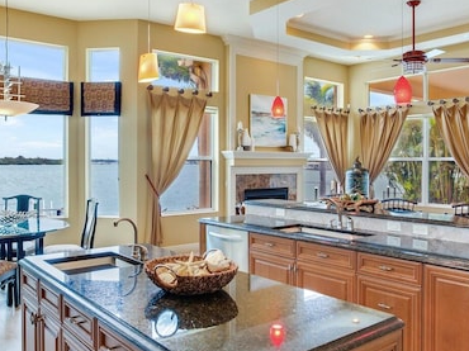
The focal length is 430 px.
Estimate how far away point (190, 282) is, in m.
1.793
